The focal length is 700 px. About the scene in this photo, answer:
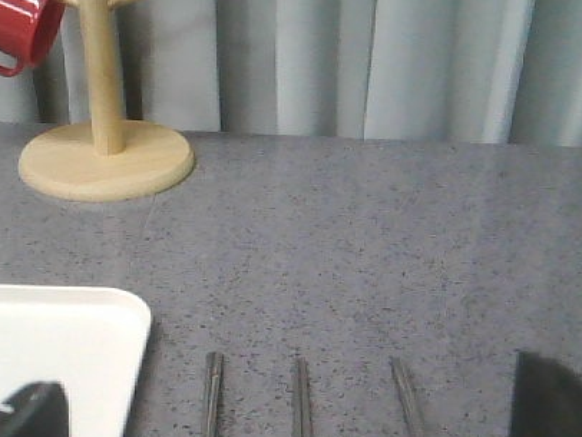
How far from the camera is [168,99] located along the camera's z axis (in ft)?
2.25

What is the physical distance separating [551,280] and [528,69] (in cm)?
27.1

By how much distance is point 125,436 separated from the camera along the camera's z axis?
355 millimetres

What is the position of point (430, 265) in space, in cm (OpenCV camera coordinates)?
(10.0, 3.4, 50.6)

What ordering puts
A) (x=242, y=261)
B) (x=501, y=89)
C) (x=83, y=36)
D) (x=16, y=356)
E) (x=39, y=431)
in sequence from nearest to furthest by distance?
1. (x=39, y=431)
2. (x=16, y=356)
3. (x=242, y=261)
4. (x=83, y=36)
5. (x=501, y=89)

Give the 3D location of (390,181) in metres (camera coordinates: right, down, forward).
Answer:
(0.088, -0.033, 0.623)

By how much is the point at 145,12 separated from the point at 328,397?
1.349ft

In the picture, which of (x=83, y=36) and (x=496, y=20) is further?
(x=496, y=20)

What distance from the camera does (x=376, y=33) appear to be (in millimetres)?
664

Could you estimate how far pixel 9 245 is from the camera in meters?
0.50

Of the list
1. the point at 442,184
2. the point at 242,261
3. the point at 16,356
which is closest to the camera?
the point at 16,356

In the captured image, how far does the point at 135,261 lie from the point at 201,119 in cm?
24.0

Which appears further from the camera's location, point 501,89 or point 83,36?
point 501,89

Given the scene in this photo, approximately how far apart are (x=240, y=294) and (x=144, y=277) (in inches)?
2.64

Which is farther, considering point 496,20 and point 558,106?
point 558,106

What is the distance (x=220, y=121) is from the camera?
0.70 meters

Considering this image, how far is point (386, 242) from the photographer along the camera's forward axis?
53.1 centimetres

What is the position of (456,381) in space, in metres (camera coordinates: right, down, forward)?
(0.094, 0.093, 0.402)

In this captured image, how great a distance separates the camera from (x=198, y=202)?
57.1 cm

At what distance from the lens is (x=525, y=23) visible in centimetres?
64.9

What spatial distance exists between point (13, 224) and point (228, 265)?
0.17m

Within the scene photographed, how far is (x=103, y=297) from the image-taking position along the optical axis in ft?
1.43

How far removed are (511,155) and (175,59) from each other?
332mm
